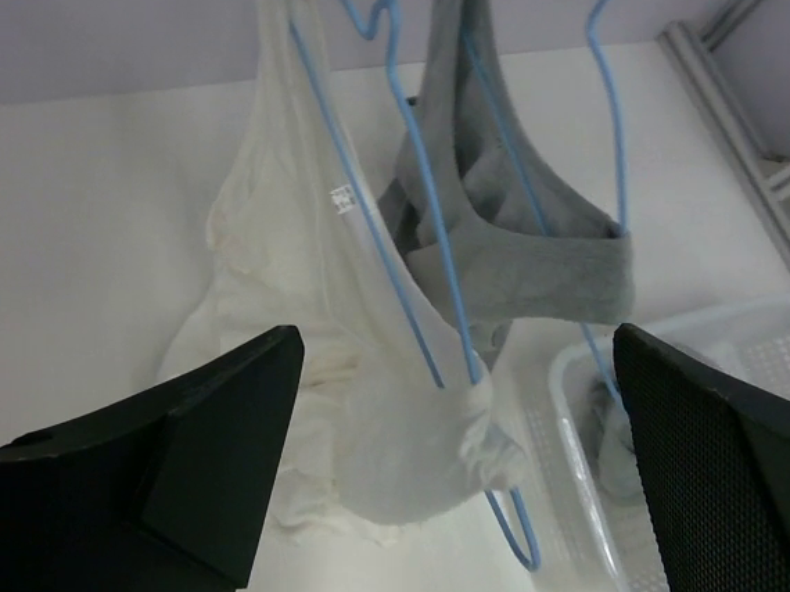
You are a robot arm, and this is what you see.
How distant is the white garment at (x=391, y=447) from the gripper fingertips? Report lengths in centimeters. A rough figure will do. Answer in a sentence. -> The distance from the fingertips to the white garment at (x=391, y=447) is 17 cm.
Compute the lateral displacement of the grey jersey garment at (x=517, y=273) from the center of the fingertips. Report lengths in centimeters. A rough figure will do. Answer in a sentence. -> Measured sideways from the fingers, the position of the grey jersey garment at (x=517, y=273) is 4 cm right.
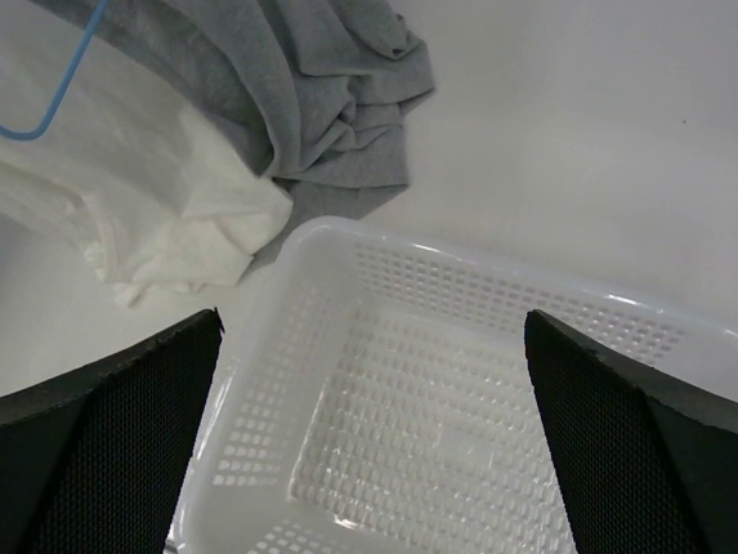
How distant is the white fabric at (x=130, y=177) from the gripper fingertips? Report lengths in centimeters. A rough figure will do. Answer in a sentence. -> The distance from the fingertips to the white fabric at (x=130, y=177) is 33 cm.
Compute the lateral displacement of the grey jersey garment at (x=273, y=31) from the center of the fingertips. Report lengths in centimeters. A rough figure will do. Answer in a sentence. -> Measured sideways from the fingers, the position of the grey jersey garment at (x=273, y=31) is 8 cm left.
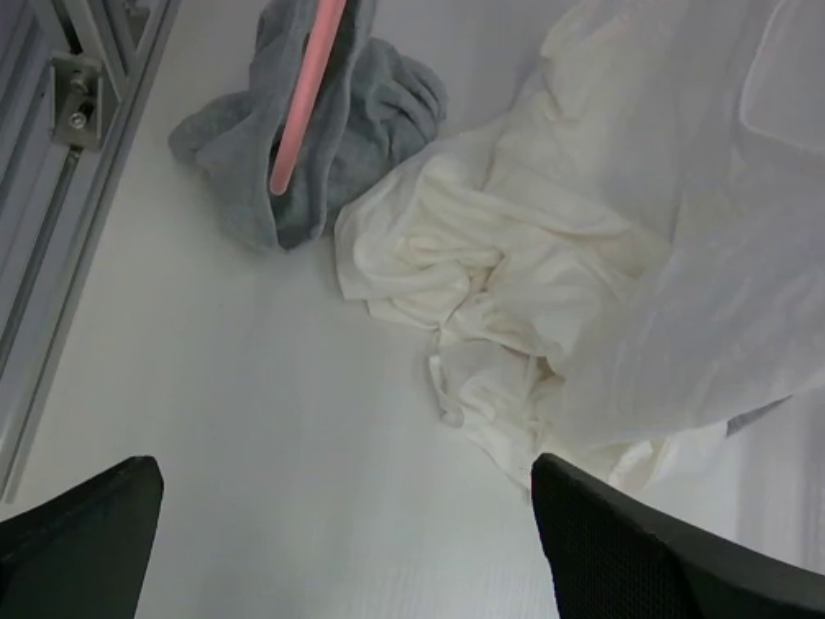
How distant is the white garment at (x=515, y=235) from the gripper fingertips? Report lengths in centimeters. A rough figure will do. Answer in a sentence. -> The distance from the fingertips to the white garment at (x=515, y=235) is 33 cm.
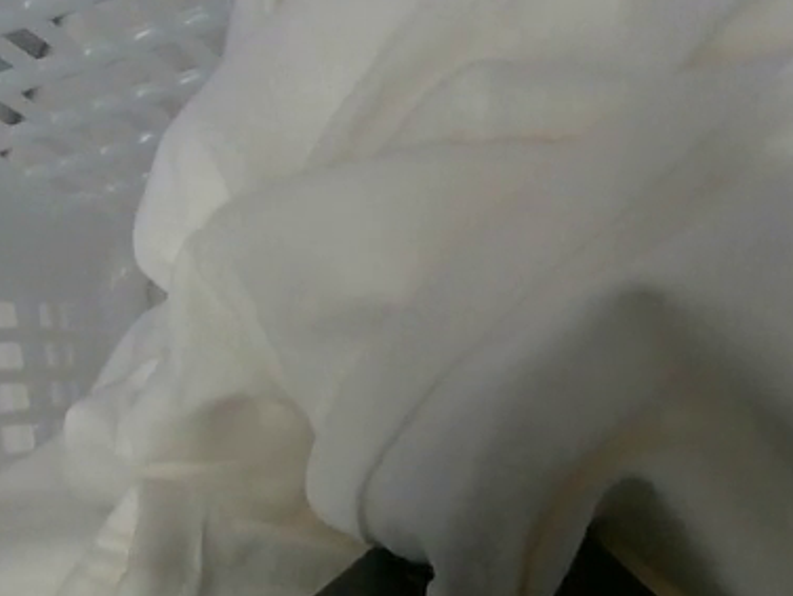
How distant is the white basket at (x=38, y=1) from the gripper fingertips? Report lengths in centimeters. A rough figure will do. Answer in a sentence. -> The distance from the fingertips to the white basket at (x=38, y=1) is 11 cm.
